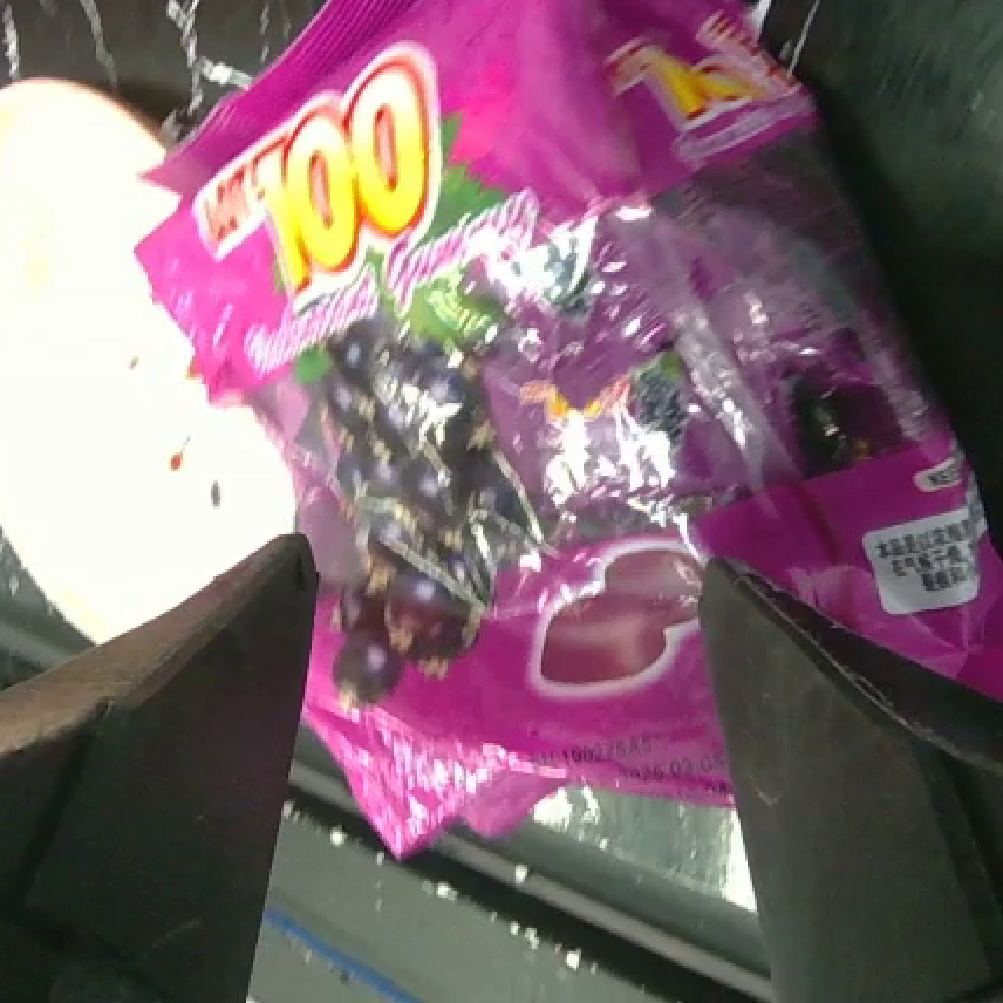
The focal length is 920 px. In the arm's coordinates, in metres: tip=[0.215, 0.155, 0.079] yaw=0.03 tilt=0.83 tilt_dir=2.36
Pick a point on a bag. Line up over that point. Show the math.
Bag: pixel (523, 348)
Spot straight below the gripper: (540, 545)
Offset right in the picture ≈ -0.003 m
Offset up in the picture ≈ 0.034 m
Picture right, in the arm's axes = (cos(yaw), sin(yaw)) = (cos(0.03), sin(0.03)) = (1.000, 0.030)
Picture up, in the arm's axes = (-sin(yaw), cos(yaw)) = (-0.030, 1.000)
Move = offset right * picture right + offset up * picture up = -0.003 * (1.000, 0.030) + 0.034 * (-0.030, 1.000) = (-0.004, 0.034) m
Target = tip + move = (0.215, 0.155) + (-0.004, 0.034) = (0.211, 0.189) m
Distance to move = sqrt((-0.004)^2 + 0.034^2) = 0.034 m
Lined up before the move (within 0.02 m)? 0.034 >= 0.02, so no
